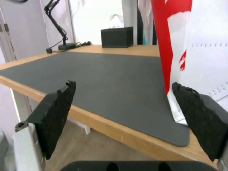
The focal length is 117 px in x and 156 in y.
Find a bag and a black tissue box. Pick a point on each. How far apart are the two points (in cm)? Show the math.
Bag: pixel (204, 47), depth ≈ 16.8 cm
Black tissue box: pixel (116, 37), depth ≈ 78.4 cm
Difference in the image plane ≈ 23.3 cm
Depth difference = 78.4 - 16.8 = 61.6 cm
Distance = √(difference in the image plane² + depth difference²) = √(23.3² + 61.6²) = 65.9 cm
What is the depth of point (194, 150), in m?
0.178
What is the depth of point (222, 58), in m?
0.159
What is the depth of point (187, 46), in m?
0.180
